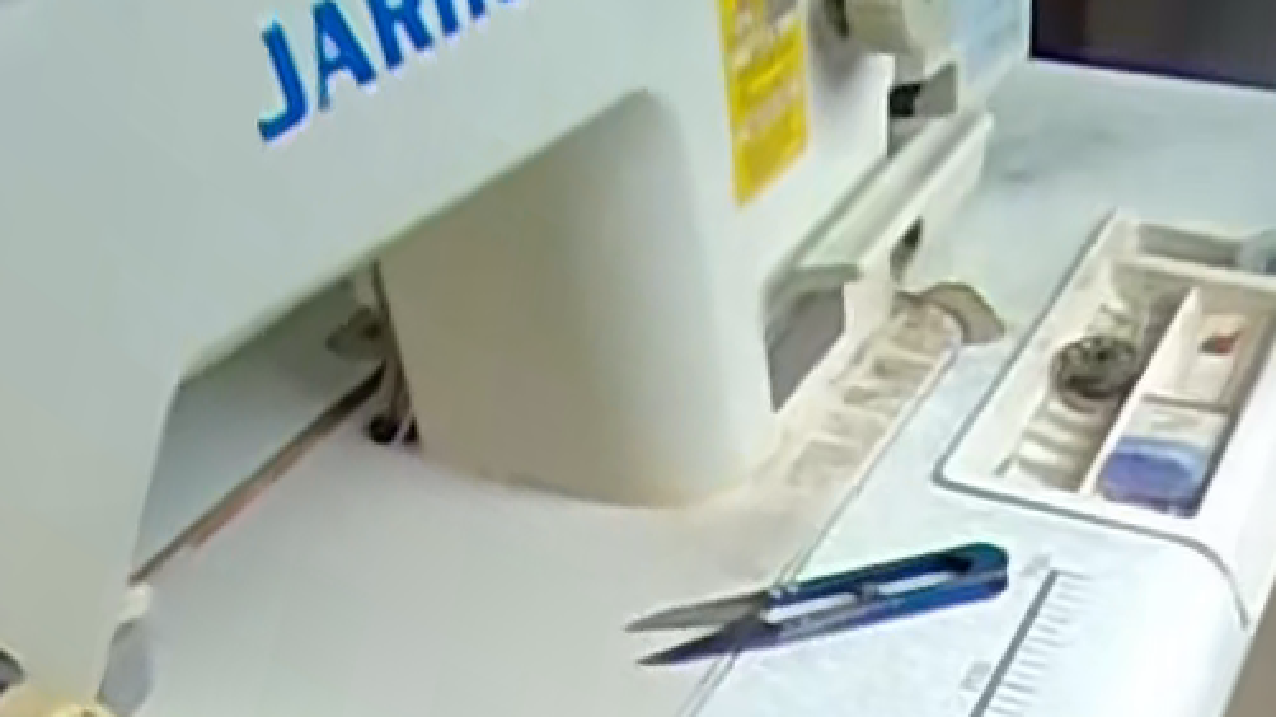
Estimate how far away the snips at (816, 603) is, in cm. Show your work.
Edge pixels: (635, 633), (1007, 552)
True size ≈ 10.5 cm
Apparent size = √((1007 − 635)² + (633 − 552)²) = 381 px
Focal length ≈ 1690 px
Depth = focal length × true size / apparent size = 1690 × 10.5 / 381 = 46.6 cm
